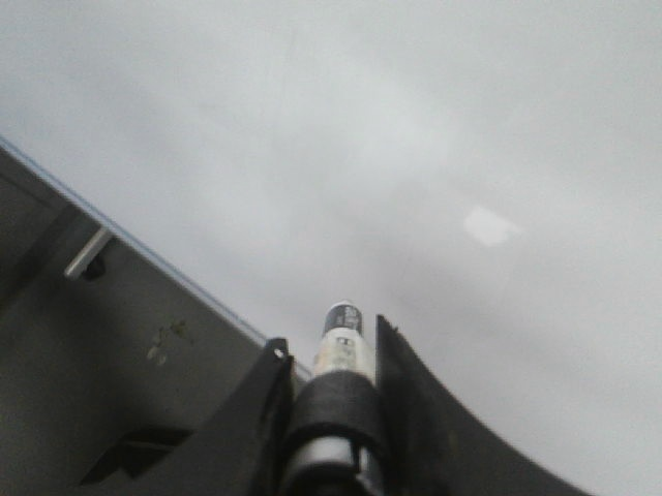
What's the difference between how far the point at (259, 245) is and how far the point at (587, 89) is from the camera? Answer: 17.4 centimetres
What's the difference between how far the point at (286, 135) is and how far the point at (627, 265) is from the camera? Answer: 8.0 centimetres
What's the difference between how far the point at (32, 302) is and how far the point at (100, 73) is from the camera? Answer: 84.1 centimetres
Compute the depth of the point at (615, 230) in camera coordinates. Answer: 22.7 centimetres
